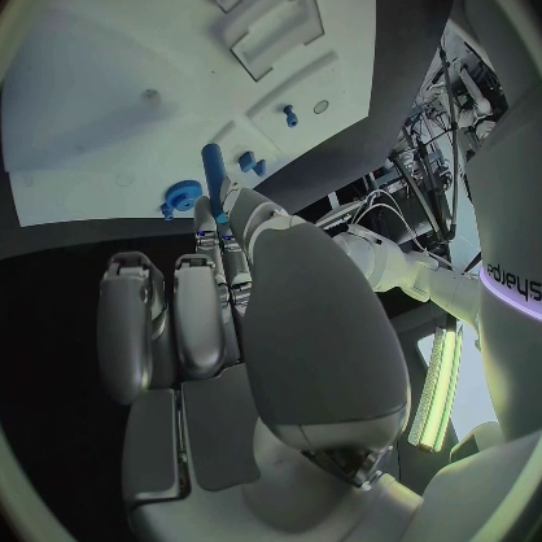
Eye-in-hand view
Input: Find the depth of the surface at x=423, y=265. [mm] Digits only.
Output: 396
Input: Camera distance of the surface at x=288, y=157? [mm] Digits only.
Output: 293
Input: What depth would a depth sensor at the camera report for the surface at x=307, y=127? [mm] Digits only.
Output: 223
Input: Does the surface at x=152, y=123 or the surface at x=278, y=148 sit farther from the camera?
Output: surface at x=278, y=148
